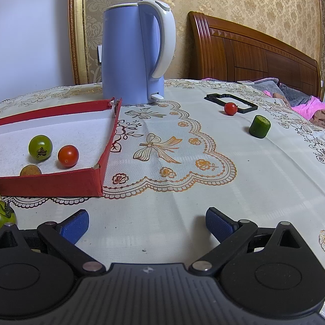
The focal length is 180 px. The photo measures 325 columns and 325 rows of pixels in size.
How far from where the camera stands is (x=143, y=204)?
0.169 m

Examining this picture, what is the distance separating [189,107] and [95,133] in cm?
21.0

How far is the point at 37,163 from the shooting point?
21.3 cm

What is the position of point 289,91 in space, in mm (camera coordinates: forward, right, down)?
(1128, 990, -546)

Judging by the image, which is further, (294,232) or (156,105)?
(156,105)

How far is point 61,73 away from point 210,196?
3.218 feet

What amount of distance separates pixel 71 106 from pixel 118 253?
0.270m

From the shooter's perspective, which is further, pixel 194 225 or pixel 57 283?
pixel 194 225

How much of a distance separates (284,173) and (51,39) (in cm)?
106.6

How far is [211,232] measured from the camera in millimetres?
138

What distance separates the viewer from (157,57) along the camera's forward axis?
12.62 inches

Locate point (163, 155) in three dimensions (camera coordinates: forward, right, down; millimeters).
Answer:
(234, 1, -8)

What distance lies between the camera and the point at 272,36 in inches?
42.53

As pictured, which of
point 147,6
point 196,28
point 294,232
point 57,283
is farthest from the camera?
point 196,28

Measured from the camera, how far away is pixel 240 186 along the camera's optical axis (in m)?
0.192

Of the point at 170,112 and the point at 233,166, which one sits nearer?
the point at 233,166

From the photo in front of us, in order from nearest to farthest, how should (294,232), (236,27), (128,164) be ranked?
(294,232)
(128,164)
(236,27)

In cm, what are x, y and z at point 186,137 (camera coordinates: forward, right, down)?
(27.5, 3.6, -3.7)

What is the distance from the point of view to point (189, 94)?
467mm

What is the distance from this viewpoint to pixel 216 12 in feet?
2.836

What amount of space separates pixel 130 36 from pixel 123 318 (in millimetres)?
403

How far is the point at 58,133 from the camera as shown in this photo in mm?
273
